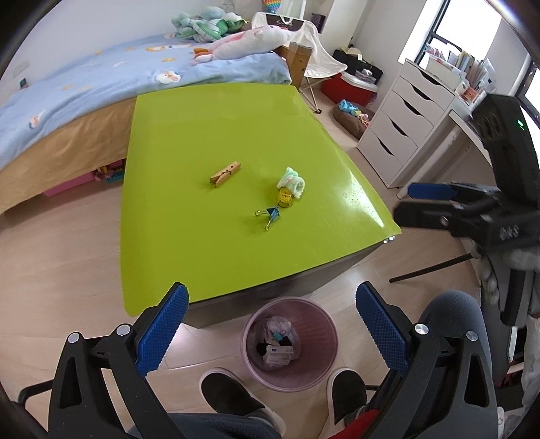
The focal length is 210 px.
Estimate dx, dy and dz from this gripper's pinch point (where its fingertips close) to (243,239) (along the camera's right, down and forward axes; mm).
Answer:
(-37, -21, 140)

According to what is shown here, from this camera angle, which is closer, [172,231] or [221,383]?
[172,231]

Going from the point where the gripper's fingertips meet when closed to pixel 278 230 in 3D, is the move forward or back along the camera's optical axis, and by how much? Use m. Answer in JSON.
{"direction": "forward", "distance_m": 0.158}

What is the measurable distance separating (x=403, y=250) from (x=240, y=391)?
887mm

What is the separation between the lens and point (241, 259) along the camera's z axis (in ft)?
0.839

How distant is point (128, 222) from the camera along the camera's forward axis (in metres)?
0.252

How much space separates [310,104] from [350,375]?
1607 mm

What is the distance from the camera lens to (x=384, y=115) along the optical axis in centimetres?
90.6

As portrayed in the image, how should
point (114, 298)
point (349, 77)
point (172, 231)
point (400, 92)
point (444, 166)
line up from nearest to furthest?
point (172, 231) < point (114, 298) < point (400, 92) < point (444, 166) < point (349, 77)

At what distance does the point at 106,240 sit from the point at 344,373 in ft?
2.984

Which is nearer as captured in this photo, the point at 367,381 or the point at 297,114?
the point at 297,114

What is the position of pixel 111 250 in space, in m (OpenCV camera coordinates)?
(-0.565, 0.074, 0.566)

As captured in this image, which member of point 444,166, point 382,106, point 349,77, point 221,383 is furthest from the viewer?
point 349,77

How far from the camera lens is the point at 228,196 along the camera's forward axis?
0.300 m

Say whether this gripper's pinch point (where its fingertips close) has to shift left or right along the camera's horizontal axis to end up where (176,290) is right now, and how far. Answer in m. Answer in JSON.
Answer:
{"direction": "left", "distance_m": 0.049}

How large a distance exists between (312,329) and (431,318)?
313mm

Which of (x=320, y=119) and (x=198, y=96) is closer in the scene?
(x=198, y=96)

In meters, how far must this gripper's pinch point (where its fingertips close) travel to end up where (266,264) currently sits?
0.130

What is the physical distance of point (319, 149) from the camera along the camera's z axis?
16.44 inches

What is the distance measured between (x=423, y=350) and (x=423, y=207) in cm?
9.3

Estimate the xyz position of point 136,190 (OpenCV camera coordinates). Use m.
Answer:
(-0.216, -0.061, 0.276)

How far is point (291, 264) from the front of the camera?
10.49 inches

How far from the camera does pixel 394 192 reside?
104.4 cm

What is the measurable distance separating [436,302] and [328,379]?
0.436m

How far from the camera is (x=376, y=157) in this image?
1063 millimetres

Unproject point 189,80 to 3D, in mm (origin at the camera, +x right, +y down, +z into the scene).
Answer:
(-248, -444, 466)

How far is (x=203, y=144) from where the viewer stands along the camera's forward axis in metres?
0.349
